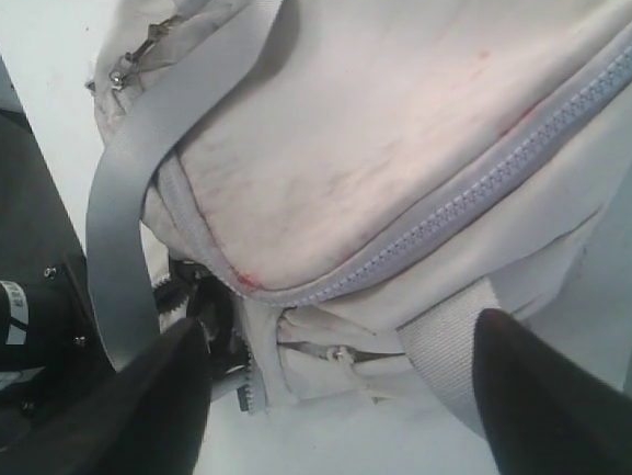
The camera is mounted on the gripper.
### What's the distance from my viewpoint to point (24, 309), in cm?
About 39.7 cm from the camera.

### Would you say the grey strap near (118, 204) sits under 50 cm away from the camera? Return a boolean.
true

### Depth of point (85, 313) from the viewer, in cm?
42.8 cm from the camera.

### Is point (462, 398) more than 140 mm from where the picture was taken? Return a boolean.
true

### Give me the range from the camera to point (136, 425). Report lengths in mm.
Maybe 84 mm.

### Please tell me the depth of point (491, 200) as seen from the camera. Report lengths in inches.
Somewhere near 7.2 in.

